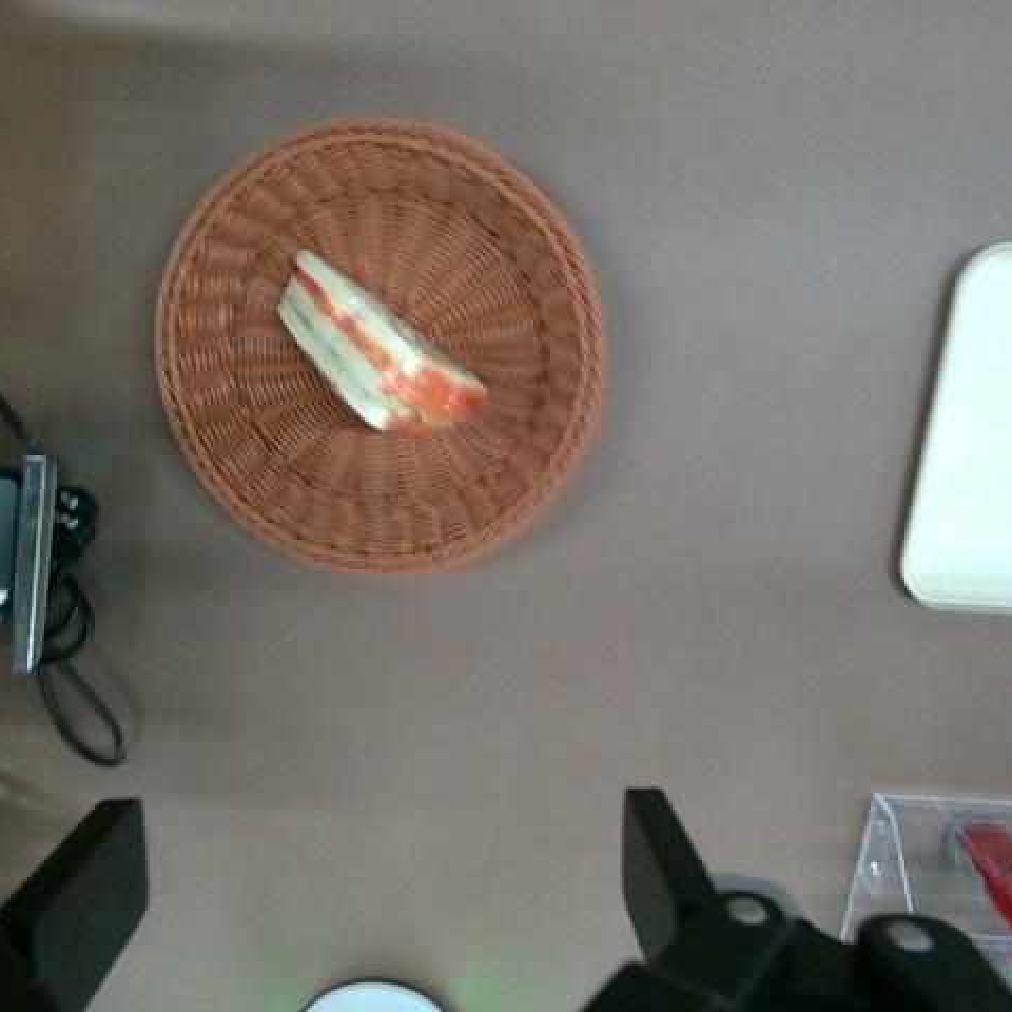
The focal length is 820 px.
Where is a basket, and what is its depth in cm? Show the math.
Pixel: (247, 454)
Opposite edges: (379, 121), (379, 572)
Size in the image = 572 - 121 = 451 px
True size: about 29.0 cm
Depth = focal length * true size / size in the image = 820 * 29.0 / 451 = 52.7 cm
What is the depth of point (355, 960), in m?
0.719
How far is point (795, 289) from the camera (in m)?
0.581
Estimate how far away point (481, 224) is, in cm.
55.1
